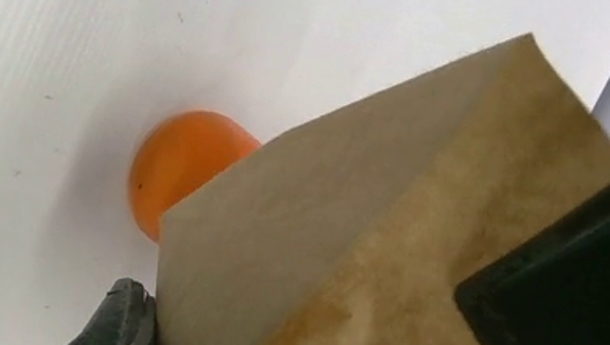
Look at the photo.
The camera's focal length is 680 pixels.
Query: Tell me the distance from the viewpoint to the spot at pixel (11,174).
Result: 34.5 centimetres
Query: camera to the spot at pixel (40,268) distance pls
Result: 37.6 centimetres
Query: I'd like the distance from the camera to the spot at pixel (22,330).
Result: 38.0 centimetres
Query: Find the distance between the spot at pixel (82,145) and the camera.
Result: 36.9 centimetres
